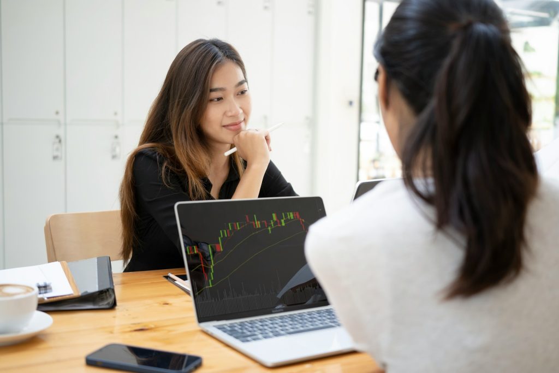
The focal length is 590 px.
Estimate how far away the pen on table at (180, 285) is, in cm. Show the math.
Edges: (167, 274), (191, 291)
Real size ~ 6.5 cm
Size in the image = sqrt((191 - 167)**2 + (291 - 274)**2) = 29 px
Depth = focal length * real size / size in the image = 590 * 6.5 / 29 = 132.2 cm
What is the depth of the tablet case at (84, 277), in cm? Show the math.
Edges: (38, 305), (116, 305)
Real size ~ 14.9 cm
Size in the image = 116 - 38 = 78 px
Depth = focal length * real size / size in the image = 590 * 14.9 / 78 = 112.7 cm
